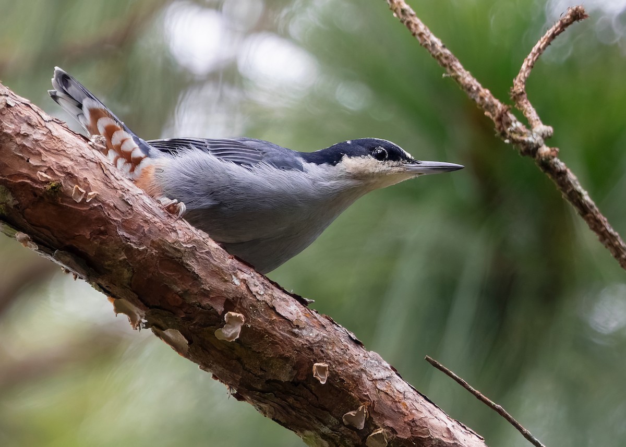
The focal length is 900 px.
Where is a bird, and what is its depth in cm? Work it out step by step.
Position in the image: (245, 180)
Edge pixels: (48, 92), (461, 167)
Size in pixels = √((461 - 48)² + (167 - 92)²) = 420 px
Real size ≈ 12.3 cm
Distance = focal length × real size / size in pixels = 900 × 12.3 / 420 = 26.4 cm
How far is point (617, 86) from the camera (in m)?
0.26
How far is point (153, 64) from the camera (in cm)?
31.6
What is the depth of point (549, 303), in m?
0.26
